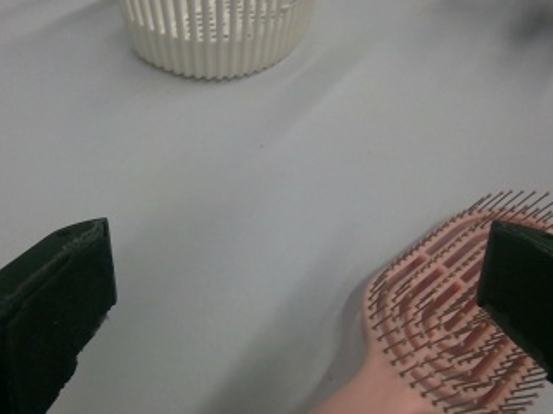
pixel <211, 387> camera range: 15.4 cm
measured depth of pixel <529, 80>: 30.1 cm
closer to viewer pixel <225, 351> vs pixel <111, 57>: pixel <225, 351>
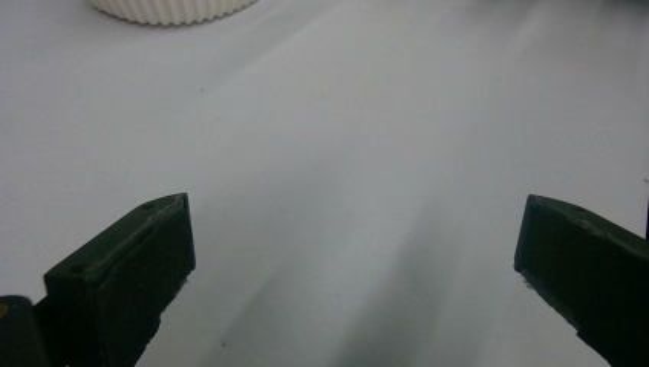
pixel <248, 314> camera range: 12.4 cm
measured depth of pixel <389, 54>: 22.1 cm
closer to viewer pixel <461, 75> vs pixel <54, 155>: pixel <54, 155>
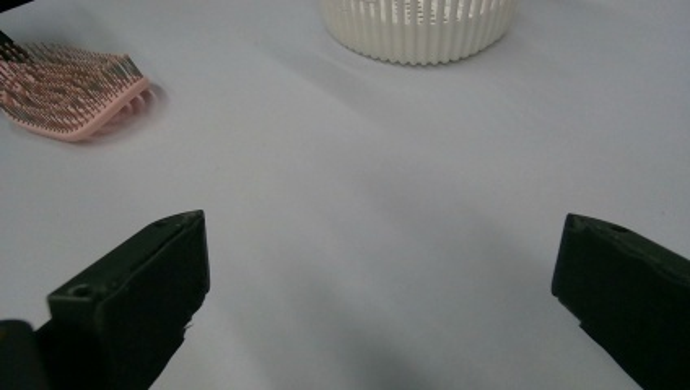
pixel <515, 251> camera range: 15.7 cm
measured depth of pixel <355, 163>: 20.1 cm
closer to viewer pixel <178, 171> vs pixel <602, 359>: pixel <602, 359>
